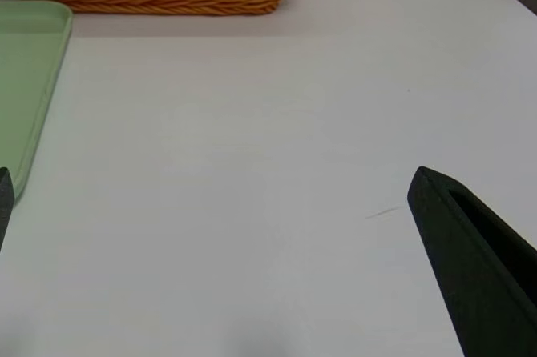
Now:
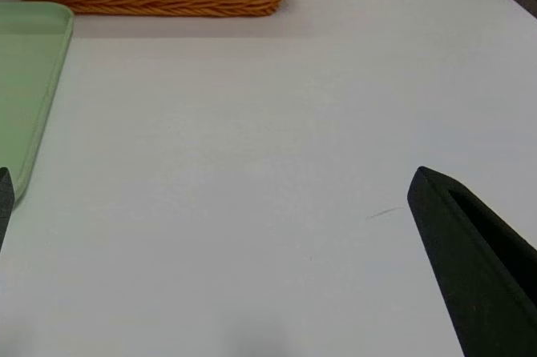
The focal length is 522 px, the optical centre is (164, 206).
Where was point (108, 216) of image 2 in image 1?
[107, 216]
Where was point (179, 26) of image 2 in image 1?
[179, 25]
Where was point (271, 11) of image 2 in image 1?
[270, 9]
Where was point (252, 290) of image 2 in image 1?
[251, 291]
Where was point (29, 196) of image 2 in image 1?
[27, 194]
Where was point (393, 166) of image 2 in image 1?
[391, 166]
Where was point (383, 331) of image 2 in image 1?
[383, 332]
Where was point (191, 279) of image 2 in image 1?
[191, 280]
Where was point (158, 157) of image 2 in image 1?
[157, 156]
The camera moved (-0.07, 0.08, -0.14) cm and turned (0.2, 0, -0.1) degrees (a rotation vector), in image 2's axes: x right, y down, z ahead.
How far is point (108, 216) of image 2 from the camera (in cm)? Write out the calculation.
Match in image 1: (107, 216)
Lens distortion: small
Without the rotation = (107, 216) rotated by (-0.2, 0, 0.1) degrees = (107, 218)
Shift in y = 218 - 216 = 2 px, too small to triangulate
Depth by eye: about 26.9 cm
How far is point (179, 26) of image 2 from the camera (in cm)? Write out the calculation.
Match in image 1: (179, 25)
Lens distortion: small
Without the rotation = (179, 25) rotated by (-0.2, 0, 0.1) degrees = (179, 27)
Shift in y = 27 - 26 = 1 px, too small to triangulate
Depth by eye: about 43.8 cm
